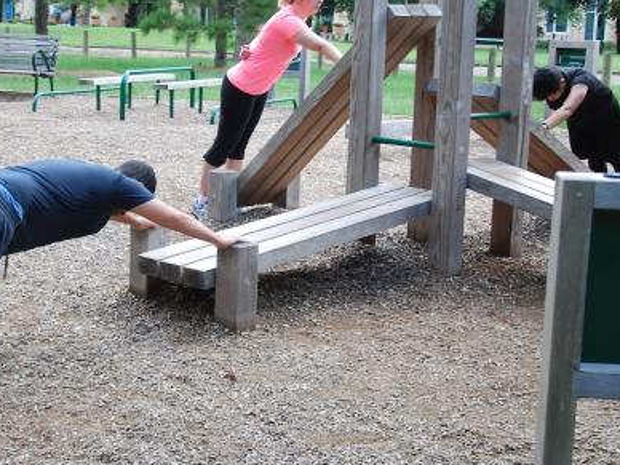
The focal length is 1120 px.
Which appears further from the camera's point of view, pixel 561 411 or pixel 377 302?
pixel 377 302

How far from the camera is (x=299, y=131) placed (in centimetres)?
698

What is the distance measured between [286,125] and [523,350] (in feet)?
8.32

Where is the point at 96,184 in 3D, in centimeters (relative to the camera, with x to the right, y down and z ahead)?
(-84, -19, 442)

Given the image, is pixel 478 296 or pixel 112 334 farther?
pixel 478 296

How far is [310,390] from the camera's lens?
14.2 ft

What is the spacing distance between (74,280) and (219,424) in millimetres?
2215

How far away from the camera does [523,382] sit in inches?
180

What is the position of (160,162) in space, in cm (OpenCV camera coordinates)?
(-135, -64, 1011)

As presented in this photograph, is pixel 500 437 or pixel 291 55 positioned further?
pixel 291 55

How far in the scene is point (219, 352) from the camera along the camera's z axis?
476cm

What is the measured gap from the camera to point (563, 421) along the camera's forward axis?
3.13 m

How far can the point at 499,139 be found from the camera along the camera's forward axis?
6.63 meters

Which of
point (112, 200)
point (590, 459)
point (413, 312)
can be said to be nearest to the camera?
point (590, 459)

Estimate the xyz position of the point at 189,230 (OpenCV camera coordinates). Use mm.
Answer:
(-492, -7, 4572)

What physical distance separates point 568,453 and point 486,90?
3.70m

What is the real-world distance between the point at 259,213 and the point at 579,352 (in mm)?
4924

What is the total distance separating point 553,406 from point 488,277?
3.21 meters

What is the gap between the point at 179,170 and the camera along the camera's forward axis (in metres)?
9.66

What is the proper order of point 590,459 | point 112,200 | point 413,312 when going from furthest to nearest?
point 413,312 → point 112,200 → point 590,459

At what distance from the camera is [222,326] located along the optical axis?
200 inches

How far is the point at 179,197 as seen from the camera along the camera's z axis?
8.34m

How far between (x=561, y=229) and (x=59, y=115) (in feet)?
38.3
